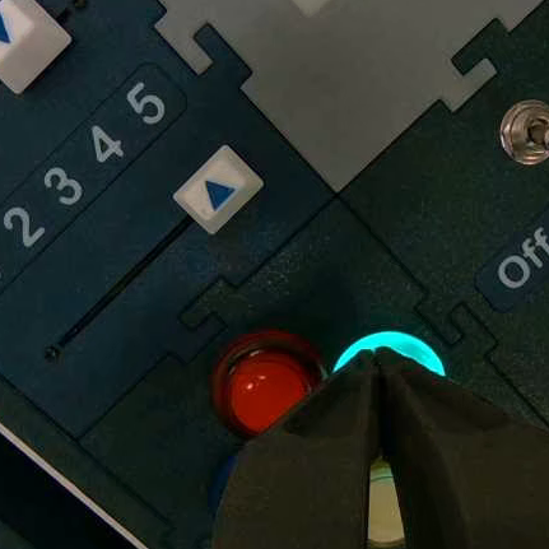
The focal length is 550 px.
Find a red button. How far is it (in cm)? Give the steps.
Location: (266, 375)
Opposite edges: (221, 418), (301, 338)
Size in the image = √((301 - 221)² + (418 - 338)²) = 113 px
Real size ≈ 3.0 cm
Depth = focal length · real size / size in the image = 550 · 3.0 / 113 = 14.6 cm
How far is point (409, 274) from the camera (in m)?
0.152
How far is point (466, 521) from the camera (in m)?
0.068
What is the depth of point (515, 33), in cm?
14.3
